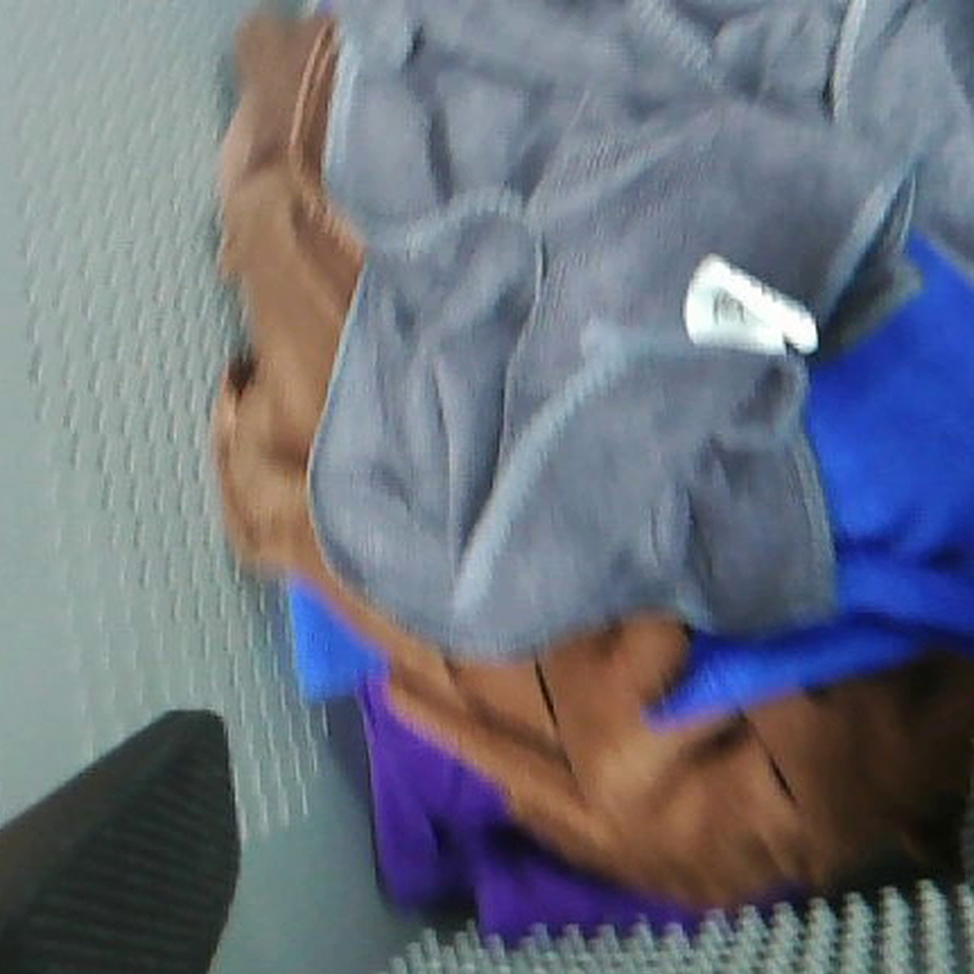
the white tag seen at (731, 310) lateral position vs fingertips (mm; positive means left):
-31
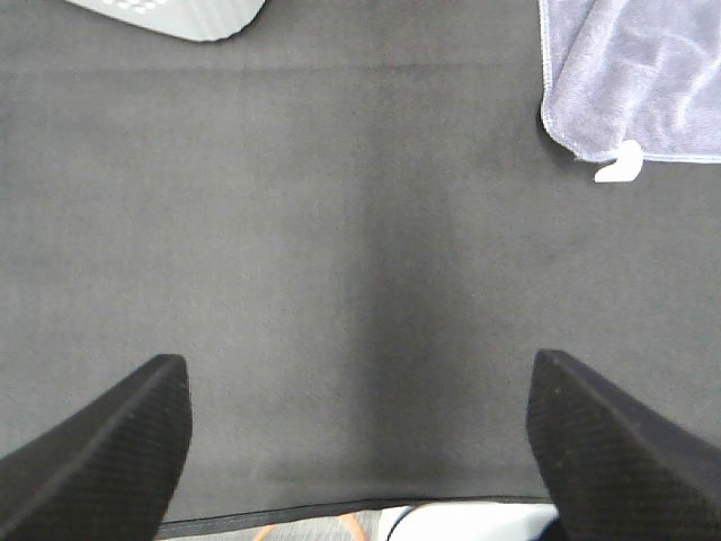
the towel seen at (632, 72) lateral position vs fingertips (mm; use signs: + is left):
-182
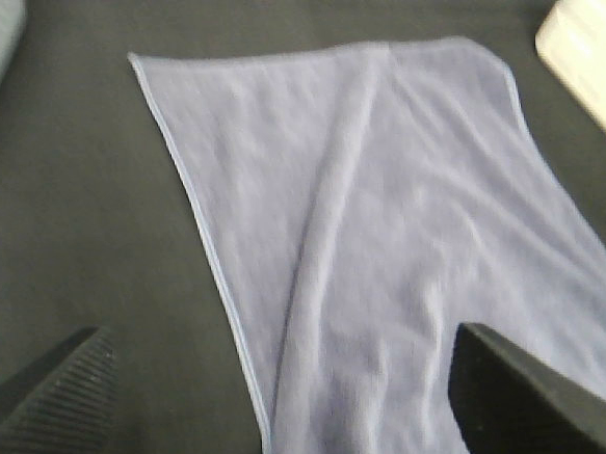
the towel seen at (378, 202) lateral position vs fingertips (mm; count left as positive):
-70
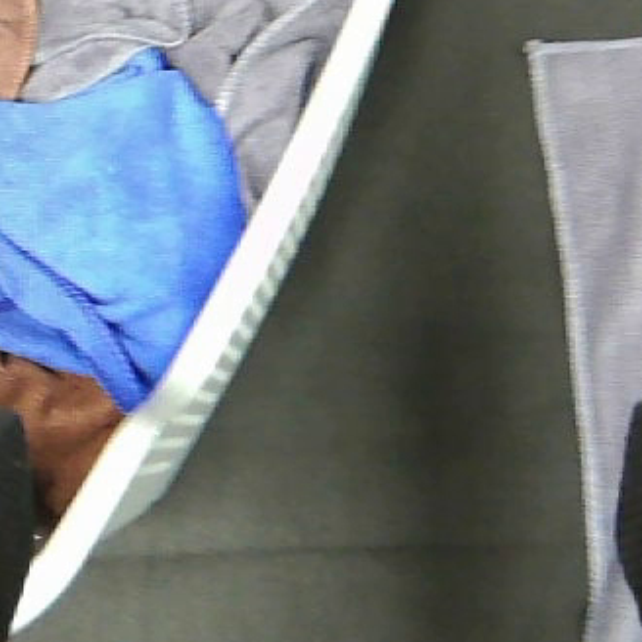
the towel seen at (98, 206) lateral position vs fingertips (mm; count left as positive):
89
